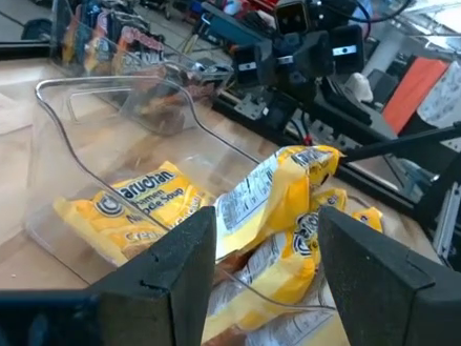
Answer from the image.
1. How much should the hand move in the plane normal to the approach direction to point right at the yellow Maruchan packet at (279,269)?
The gripper should go 1.3 centimeters to the right and 6.2 centimeters down.
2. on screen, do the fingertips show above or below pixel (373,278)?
In the camera image, the fingertips are above pixel (373,278).
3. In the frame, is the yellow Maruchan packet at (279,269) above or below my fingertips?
In the frame, the yellow Maruchan packet at (279,269) is below the fingertips.
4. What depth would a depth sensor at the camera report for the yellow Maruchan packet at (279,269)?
It's 18.3 centimeters away.
